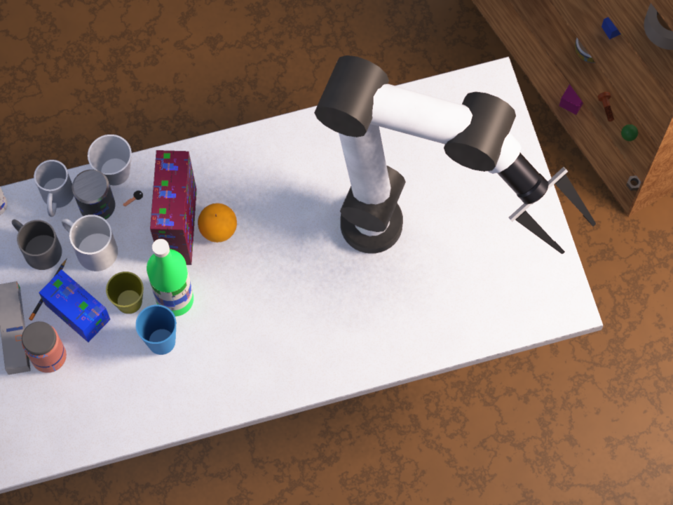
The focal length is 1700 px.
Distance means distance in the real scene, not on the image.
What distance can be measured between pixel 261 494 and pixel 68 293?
0.86 meters

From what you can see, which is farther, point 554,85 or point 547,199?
point 554,85

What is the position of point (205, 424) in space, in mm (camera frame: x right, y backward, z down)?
(-256, -3325, 337)

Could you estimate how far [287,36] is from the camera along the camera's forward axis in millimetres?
4359

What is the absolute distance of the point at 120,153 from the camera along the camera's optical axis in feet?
11.47

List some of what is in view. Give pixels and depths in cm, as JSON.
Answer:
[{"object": "jar", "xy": [43, 346], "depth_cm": 324.5}, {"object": "box", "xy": [74, 306], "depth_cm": 332.8}]

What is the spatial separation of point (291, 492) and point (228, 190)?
0.83 meters

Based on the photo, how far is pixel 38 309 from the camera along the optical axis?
133.91 inches

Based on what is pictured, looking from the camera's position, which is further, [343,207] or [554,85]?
[554,85]

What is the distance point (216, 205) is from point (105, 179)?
0.23 metres

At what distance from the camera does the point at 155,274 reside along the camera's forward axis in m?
3.21

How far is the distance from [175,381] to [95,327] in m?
0.19

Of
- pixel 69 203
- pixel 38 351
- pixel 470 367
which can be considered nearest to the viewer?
pixel 38 351

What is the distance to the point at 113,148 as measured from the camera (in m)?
3.48

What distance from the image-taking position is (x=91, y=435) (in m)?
3.32

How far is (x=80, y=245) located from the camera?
345.0cm

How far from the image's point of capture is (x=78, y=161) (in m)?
4.24

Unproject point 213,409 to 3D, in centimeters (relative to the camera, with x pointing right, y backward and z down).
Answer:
(-24.2, -333.6, 30.8)
